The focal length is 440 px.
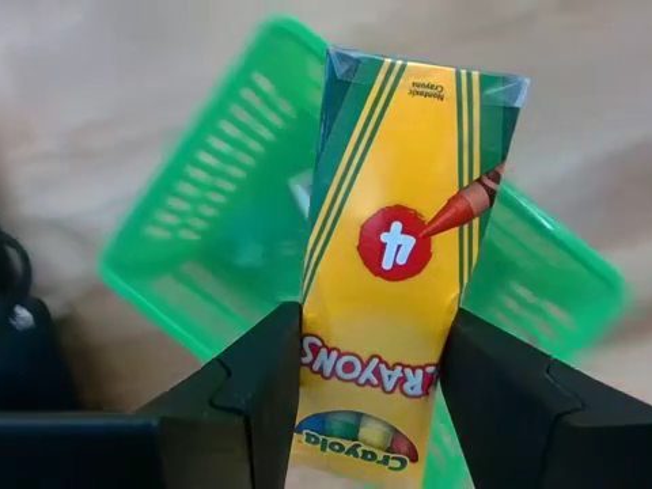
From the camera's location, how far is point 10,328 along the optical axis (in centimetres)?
19.8

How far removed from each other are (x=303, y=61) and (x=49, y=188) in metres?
0.150

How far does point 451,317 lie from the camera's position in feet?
0.283

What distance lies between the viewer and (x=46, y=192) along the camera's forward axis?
217mm

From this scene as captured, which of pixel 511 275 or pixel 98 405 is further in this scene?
pixel 98 405

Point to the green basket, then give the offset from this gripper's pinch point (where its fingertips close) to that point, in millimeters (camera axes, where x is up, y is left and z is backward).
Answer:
[198,258], offset (13, 69, -95)

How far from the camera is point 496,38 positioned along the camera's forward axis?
0.194 m

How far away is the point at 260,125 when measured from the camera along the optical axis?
0.172 metres

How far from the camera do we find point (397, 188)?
8.4cm

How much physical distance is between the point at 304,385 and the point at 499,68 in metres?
0.170

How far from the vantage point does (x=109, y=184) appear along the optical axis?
0.214 meters

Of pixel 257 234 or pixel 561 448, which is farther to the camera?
pixel 257 234

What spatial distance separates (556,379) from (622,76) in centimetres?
18.3

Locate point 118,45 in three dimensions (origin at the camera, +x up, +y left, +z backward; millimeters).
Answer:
(94, 98, -207)

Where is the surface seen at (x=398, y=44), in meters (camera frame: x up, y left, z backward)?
(0.090, -0.033, -0.197)

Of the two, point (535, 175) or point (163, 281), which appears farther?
point (535, 175)

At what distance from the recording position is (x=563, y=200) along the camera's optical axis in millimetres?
199

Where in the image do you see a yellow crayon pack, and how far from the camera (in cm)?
[409,204], 8.4 cm

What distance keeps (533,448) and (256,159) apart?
155 mm
